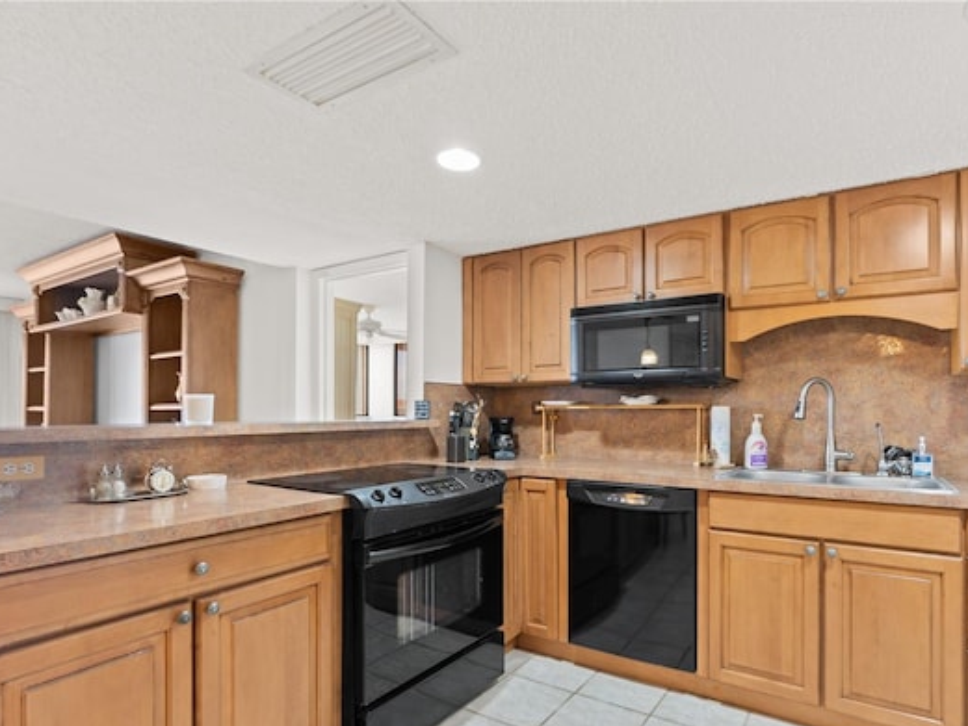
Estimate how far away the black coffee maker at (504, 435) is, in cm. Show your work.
Edge pixels: (502, 416), (502, 460)
True size: about 25.0 cm
Size in the image = 460 - 416 = 44 px
Focal length: about 560 px
Depth = focal length * true size / size in the image = 560 * 25.0 / 44 = 318.2 cm
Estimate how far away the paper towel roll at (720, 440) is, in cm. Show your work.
Edge pixels: (720, 405), (721, 467)
True size: about 30.1 cm
Size in the image = sqrt((721 - 720)^2 + (467 - 405)^2) = 62 px
Depth = focal length * true size / size in the image = 560 * 30.1 / 62 = 271.9 cm
